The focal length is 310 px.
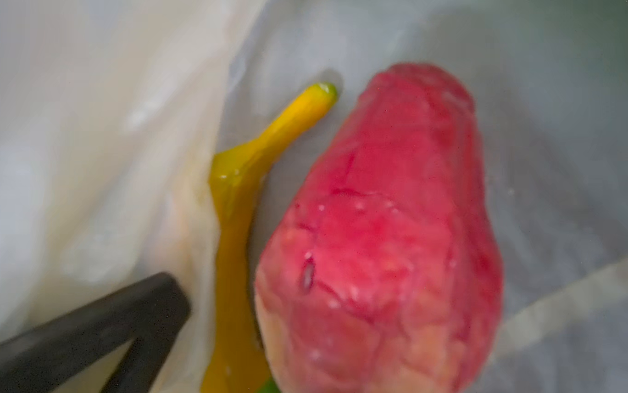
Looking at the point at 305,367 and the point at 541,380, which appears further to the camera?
the point at 541,380

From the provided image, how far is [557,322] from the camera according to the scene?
0.263 feet

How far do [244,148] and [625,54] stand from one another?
10.6 cm

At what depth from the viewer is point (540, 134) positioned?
8.0 cm

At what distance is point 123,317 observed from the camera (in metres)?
0.08

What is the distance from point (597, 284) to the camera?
0.08 meters

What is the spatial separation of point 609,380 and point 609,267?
0.03 metres

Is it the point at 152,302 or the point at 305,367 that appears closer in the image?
the point at 305,367

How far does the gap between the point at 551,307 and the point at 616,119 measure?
47 mm

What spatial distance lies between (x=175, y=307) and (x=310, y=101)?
7.2cm

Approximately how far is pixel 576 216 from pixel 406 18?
69mm

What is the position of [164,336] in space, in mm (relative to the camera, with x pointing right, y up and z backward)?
(-42, -37, -88)

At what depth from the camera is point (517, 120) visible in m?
0.08

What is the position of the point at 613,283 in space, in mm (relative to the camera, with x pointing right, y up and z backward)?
(75, -20, -75)

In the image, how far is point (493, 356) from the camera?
3.40 inches

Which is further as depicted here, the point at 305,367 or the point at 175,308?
the point at 175,308

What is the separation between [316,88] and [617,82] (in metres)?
0.08

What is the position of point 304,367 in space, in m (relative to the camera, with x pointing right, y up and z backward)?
(-0.002, -0.032, -0.061)

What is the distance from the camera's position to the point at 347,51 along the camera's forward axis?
0.10 m

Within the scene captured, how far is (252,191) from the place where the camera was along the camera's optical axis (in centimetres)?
11.3

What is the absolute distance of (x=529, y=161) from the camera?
0.267ft
